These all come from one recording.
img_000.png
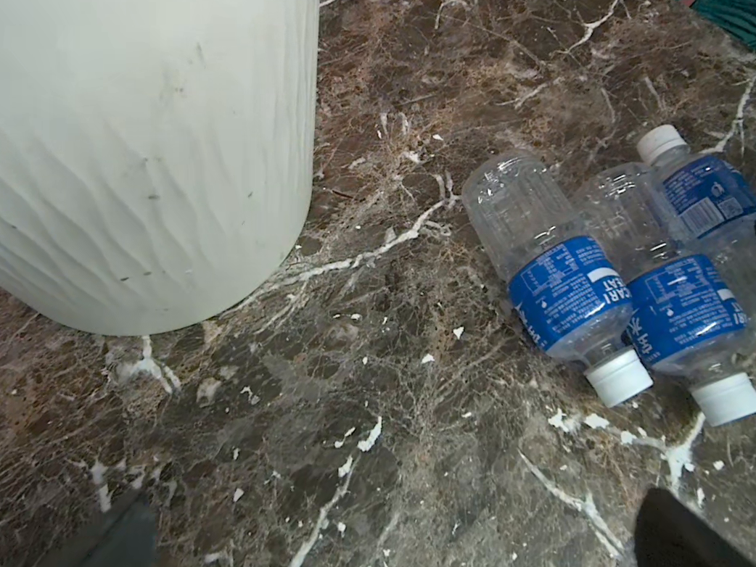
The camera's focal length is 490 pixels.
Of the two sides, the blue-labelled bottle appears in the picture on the right.
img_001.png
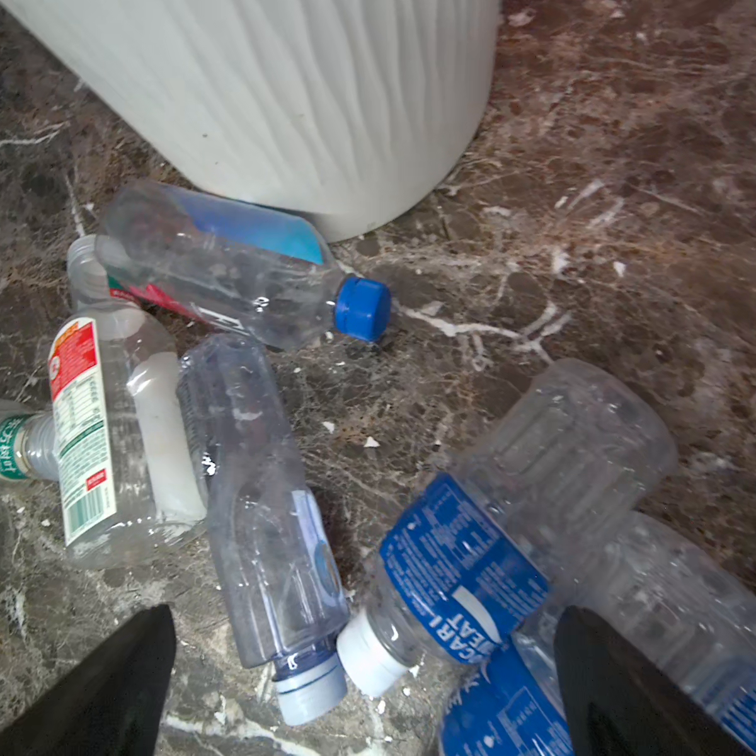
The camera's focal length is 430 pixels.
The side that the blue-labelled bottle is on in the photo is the left.
